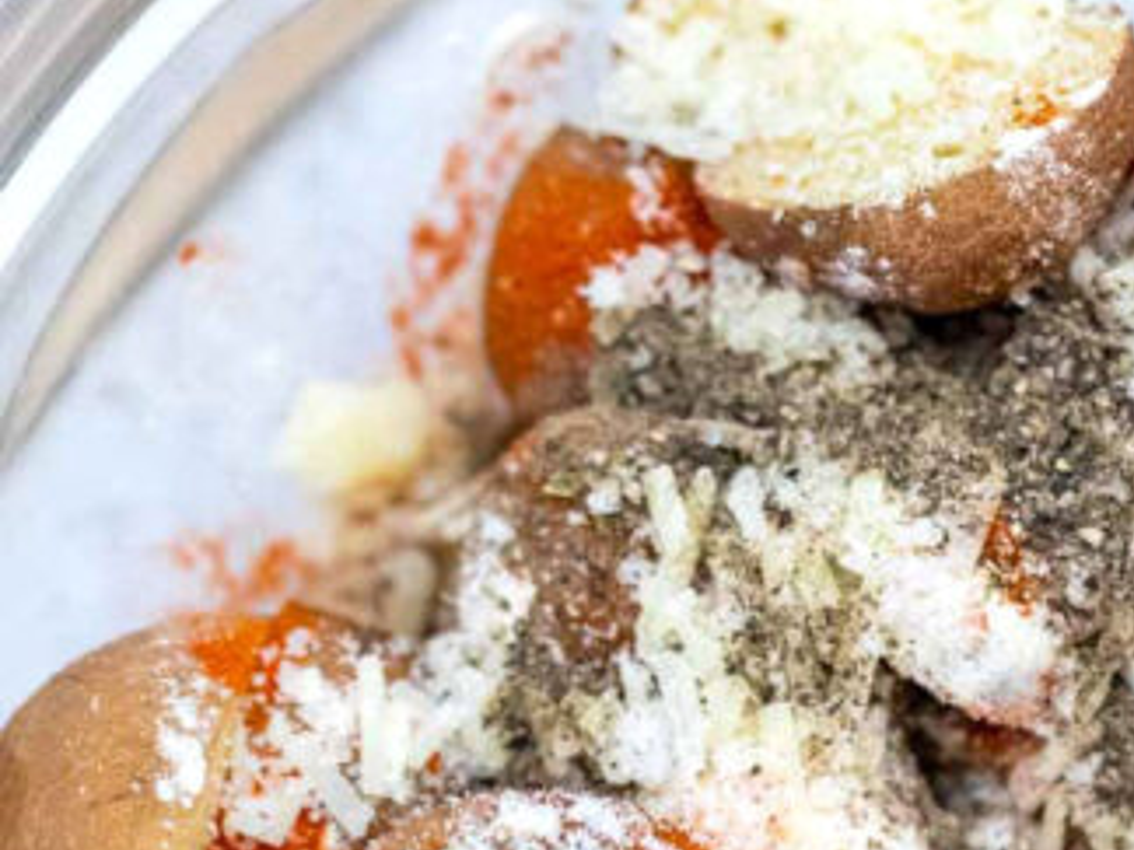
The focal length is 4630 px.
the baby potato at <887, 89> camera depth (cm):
35.7
